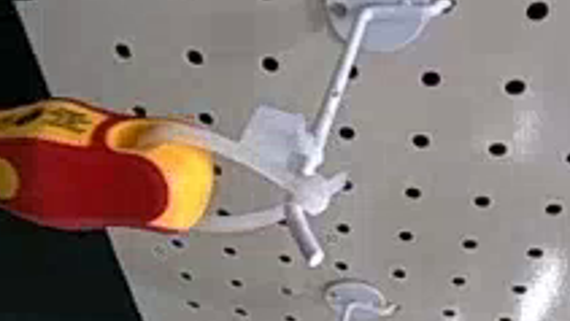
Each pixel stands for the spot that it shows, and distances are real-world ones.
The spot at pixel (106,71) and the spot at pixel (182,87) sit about three centimetres from each other.
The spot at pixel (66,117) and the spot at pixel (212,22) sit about nine centimetres from each other.
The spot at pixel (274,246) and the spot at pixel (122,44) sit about twelve centimetres from each other.
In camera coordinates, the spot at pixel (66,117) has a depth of fourteen centimetres.
